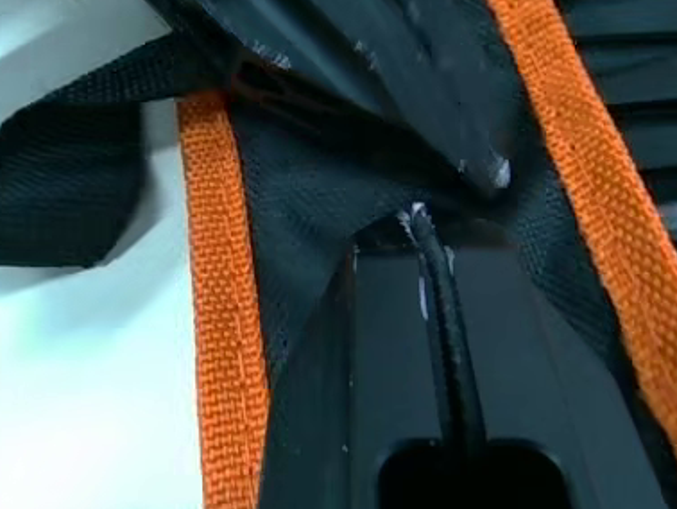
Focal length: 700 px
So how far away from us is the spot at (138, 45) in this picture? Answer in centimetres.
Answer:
The depth is 11 cm.
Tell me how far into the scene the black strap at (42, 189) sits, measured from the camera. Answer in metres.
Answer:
Maybe 0.11 m.
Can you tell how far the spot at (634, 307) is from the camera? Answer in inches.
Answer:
Approximately 4 in.
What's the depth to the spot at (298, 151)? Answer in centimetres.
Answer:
About 11 cm.
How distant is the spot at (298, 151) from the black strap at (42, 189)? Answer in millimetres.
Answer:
Straight line: 40 mm.
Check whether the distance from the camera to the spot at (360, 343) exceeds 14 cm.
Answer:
No
